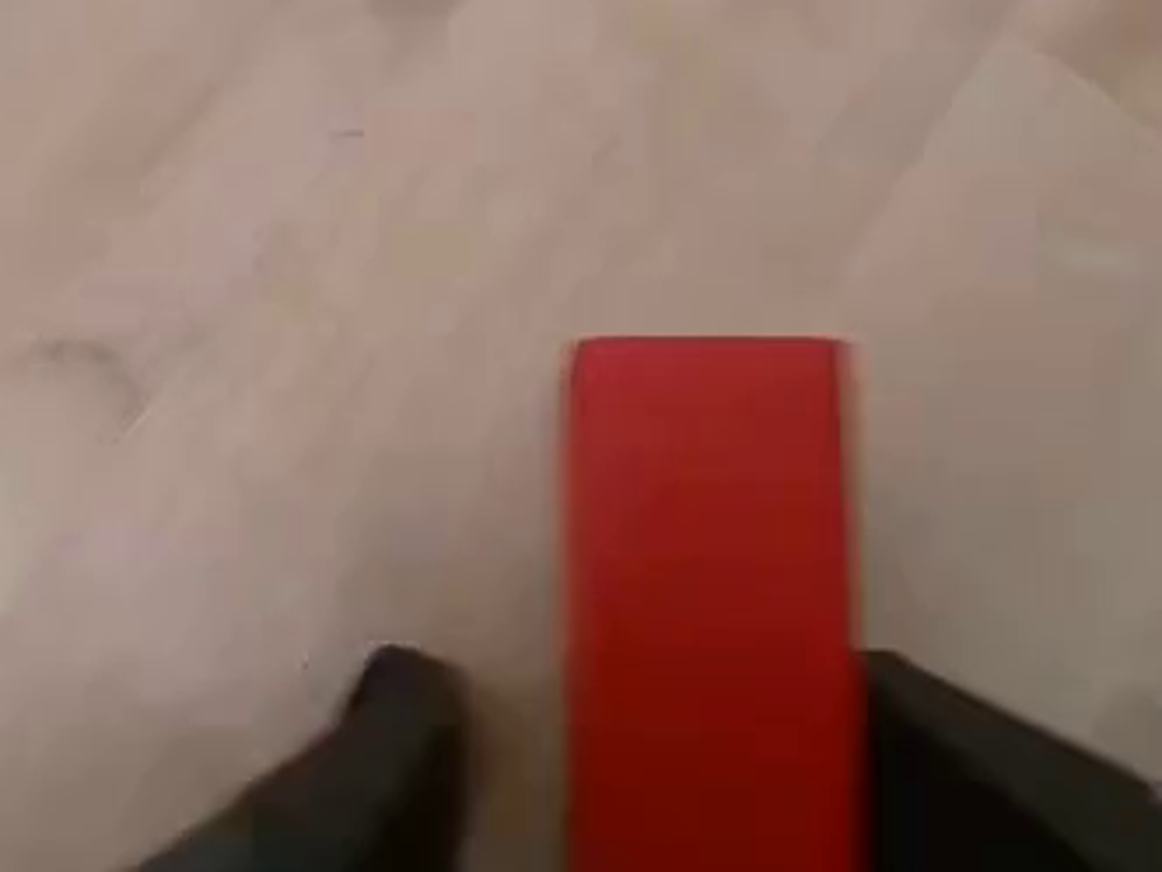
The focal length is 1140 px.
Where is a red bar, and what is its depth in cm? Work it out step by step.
Position in the image: (708, 527)
Edges: (572, 746), (859, 739)
Size in pixels = sqrt((859 - 572)^2 + (746 - 739)^2) = 287 px
Physical size: about 2.0 cm
Depth = focal length * physical size / size in pixels = 1140 * 2.0 / 287 = 7.9 cm
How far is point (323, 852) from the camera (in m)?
0.07
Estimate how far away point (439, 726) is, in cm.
8.8
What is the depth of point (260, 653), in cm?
9.2
